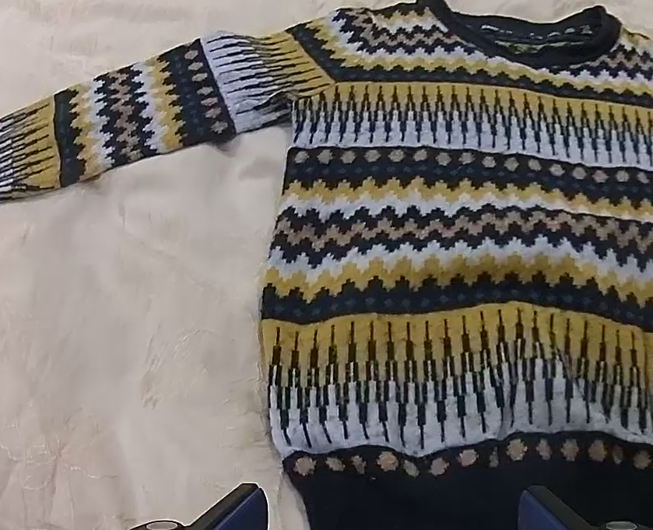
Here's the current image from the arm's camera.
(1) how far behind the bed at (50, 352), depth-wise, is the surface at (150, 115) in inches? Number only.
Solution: 4.2
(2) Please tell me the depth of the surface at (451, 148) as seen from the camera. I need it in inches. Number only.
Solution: 16.2
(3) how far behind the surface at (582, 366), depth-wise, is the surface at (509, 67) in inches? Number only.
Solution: 6.4
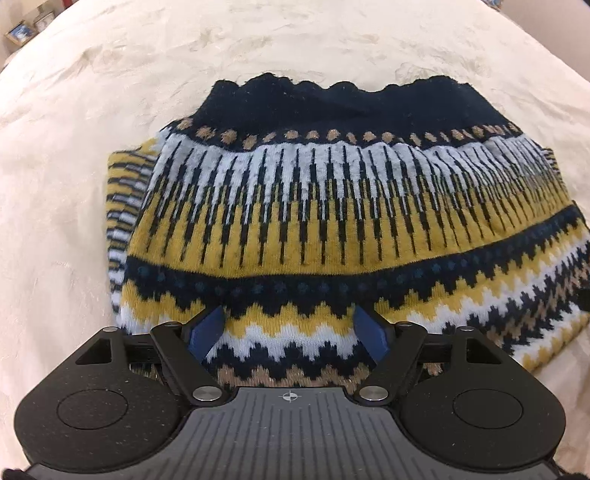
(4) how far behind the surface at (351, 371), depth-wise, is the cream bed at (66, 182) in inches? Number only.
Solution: 1.4
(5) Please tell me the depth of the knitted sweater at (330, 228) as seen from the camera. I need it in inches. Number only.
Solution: 6.4
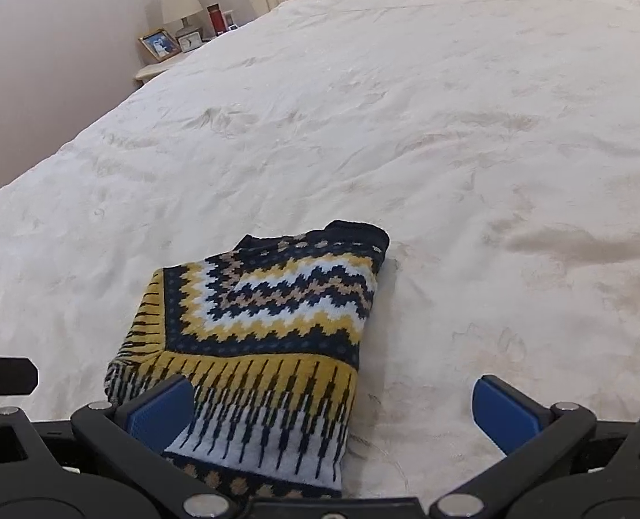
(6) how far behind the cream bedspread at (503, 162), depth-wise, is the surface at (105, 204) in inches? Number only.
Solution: 6.1
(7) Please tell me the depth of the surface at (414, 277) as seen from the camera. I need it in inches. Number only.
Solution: 13.5
